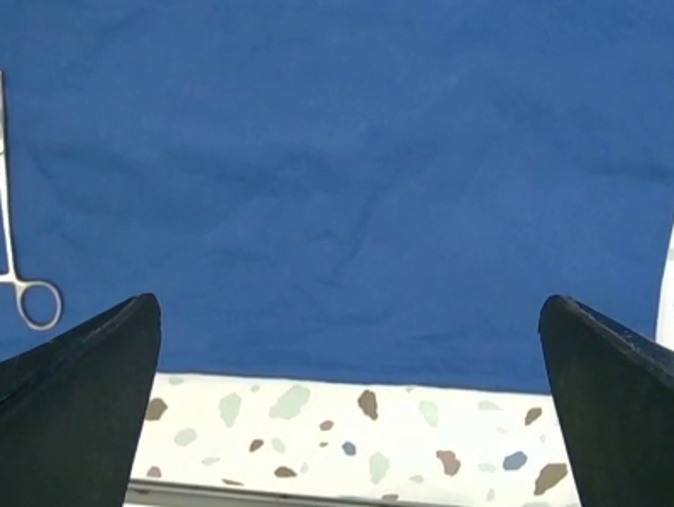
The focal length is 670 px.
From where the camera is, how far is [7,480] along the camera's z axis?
8.7cm

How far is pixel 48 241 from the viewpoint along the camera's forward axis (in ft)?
1.209

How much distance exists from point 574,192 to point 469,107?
3.03 inches

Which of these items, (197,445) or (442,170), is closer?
(442,170)

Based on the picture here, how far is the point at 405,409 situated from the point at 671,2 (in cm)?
27.3

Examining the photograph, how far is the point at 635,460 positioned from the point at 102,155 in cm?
32.0

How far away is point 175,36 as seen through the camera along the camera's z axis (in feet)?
1.131

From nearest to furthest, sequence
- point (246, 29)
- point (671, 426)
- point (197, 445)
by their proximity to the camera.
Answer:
point (671, 426)
point (246, 29)
point (197, 445)

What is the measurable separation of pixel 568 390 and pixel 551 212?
0.842 ft

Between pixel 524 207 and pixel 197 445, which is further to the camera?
pixel 197 445

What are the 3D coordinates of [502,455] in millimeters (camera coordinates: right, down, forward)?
(102, 124, 411)

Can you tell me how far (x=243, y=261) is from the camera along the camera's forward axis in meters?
0.374

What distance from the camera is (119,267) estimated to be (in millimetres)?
373

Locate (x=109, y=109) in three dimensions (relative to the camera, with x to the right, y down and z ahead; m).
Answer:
(-0.120, -0.076, 0.352)

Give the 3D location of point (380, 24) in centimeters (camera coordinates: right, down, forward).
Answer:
(2.3, -12.0, 34.5)

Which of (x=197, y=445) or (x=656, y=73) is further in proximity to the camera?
(x=197, y=445)

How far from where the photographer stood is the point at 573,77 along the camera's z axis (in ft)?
1.160

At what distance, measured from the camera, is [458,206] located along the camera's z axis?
1.208ft

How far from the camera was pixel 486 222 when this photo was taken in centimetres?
37.1

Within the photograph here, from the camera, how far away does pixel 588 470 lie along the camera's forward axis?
12.1cm

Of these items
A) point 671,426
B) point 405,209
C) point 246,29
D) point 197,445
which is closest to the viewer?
point 671,426

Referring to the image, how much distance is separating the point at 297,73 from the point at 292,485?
9.65 inches

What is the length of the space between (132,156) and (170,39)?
65mm
